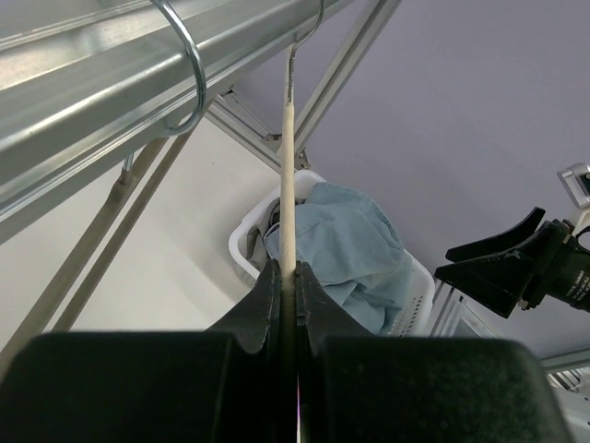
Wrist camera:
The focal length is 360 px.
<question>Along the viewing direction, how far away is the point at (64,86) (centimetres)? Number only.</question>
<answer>7.4</answer>
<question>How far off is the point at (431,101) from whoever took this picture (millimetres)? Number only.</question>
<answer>638</answer>
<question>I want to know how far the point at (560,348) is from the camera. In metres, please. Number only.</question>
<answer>0.788</answer>
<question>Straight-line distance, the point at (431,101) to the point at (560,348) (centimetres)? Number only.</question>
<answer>62.0</answer>
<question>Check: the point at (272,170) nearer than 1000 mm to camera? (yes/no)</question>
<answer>yes</answer>
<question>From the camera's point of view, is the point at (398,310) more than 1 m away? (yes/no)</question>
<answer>no</answer>
